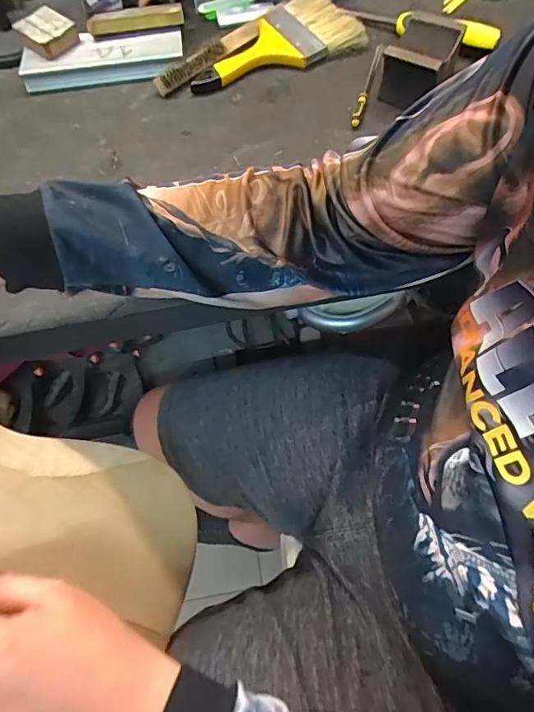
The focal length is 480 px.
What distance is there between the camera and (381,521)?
0.432m

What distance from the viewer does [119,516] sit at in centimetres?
45.6

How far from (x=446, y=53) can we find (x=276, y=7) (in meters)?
0.261

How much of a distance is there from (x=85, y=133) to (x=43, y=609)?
47.8cm

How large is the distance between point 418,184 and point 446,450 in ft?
0.647

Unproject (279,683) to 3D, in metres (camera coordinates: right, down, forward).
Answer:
(0.011, 0.285, 0.444)

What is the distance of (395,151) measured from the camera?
31.2 centimetres

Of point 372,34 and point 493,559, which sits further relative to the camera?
point 372,34

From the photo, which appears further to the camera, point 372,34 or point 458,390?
point 372,34

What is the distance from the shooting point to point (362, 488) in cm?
50.3

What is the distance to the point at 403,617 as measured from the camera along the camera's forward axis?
403 millimetres

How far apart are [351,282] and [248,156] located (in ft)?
0.761

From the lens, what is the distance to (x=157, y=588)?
490mm

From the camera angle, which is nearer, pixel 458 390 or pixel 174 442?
pixel 458 390

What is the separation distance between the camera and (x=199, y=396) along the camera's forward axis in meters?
0.598

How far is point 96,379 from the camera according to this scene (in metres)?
0.801

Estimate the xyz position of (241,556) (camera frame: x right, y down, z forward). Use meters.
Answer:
(-0.054, 0.419, 1.046)

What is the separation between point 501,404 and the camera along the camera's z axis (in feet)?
1.001

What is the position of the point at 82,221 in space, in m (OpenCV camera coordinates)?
(-0.132, -0.097, 0.339)

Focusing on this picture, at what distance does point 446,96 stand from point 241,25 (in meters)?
0.453

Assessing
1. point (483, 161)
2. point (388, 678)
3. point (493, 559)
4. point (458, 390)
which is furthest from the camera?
point (388, 678)

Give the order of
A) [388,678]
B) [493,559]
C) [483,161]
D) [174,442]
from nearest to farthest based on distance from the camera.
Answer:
[483,161], [493,559], [388,678], [174,442]

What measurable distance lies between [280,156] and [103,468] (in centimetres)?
37.1
